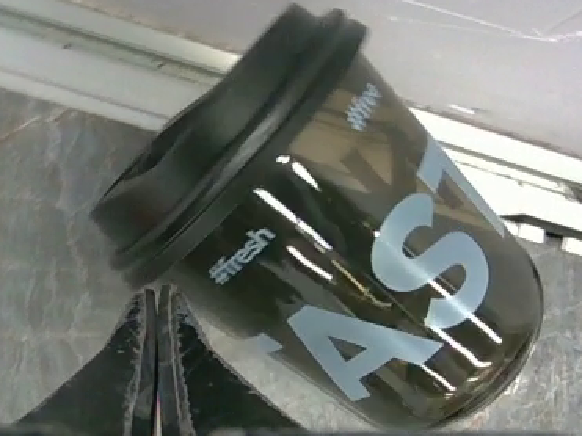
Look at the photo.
Compute the depth of pixel (240, 394) in camera coordinates.
(A) 0.090 meters (B) 0.150 meters
A
Pixel (165, 356) and pixel (162, 91): how much farther off is the second one?
(A) 0.148 meters (B) 0.072 meters
A
Measure how much further back pixel (135, 148) is relative to pixel (422, 229).
(A) 0.030 meters (B) 0.057 meters
B
Compute the depth of pixel (178, 257) in camera coordinates.
(A) 0.243 meters (B) 0.148 meters
B
